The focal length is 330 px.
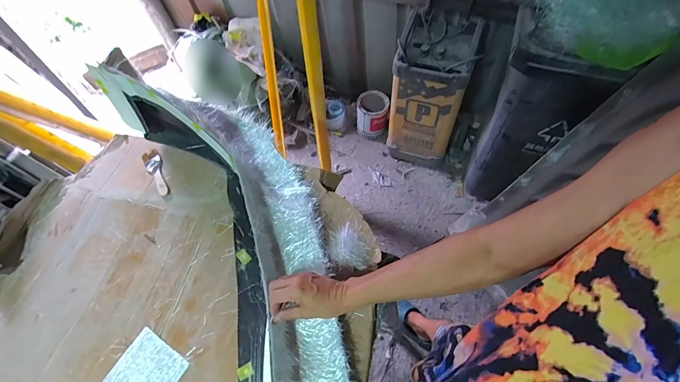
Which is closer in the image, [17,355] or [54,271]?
[17,355]

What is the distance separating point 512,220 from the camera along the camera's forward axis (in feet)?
1.286

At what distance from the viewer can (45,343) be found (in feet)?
2.119

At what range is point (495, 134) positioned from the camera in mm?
1204

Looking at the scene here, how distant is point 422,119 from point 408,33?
1.174ft

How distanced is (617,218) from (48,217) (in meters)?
1.053

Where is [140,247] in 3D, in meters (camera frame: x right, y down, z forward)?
(-0.436, 0.123, 0.714)

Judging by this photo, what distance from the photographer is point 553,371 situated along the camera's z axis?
0.831ft

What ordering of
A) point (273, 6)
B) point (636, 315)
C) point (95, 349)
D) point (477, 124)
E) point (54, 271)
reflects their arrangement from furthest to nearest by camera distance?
point (477, 124) > point (273, 6) > point (54, 271) > point (95, 349) > point (636, 315)

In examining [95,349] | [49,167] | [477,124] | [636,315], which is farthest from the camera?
[477,124]

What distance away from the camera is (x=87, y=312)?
670 mm

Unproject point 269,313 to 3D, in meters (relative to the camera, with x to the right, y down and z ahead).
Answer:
(-0.113, 0.198, 0.527)

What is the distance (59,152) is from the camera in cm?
138.9

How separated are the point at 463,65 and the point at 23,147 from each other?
5.770ft

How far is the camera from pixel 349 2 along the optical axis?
1440 mm

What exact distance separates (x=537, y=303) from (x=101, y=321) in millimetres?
768

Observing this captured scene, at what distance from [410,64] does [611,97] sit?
641 millimetres

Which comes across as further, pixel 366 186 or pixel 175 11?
pixel 175 11

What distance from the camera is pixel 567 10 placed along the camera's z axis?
0.816 meters

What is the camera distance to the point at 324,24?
158.9 cm

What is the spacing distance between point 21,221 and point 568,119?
4.960 feet

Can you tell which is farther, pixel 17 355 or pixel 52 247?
pixel 52 247

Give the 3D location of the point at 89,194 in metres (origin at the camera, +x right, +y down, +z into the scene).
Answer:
(-0.602, 0.008, 0.788)
